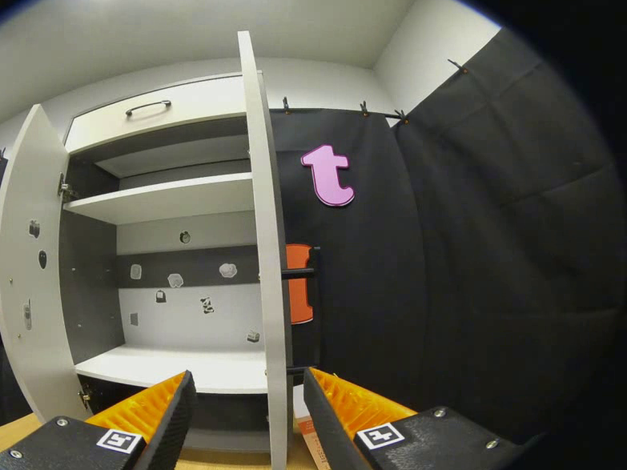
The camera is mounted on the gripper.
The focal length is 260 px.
**What's the depth of the tall pale-grey shoe cabinet @ (179, 200) in this frame? Roughly is fine.**
I'd estimate 20 inches.

**depth from camera for point (105, 331)
Roughly is fine.**
Looks like 18 inches.

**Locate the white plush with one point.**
I can't find the white plush in this picture.

